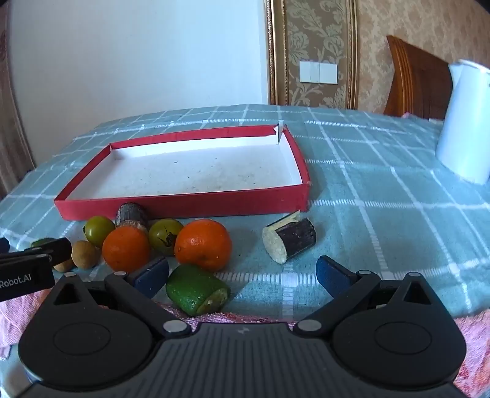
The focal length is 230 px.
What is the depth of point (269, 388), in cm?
3.5
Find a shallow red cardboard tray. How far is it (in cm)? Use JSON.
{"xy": [141, 171], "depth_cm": 32.4}
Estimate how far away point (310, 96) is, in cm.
82.5
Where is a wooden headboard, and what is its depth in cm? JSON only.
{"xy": [421, 91], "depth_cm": 77.1}
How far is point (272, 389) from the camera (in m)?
0.04
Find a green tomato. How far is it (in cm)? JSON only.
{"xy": [162, 234], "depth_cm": 18.0}
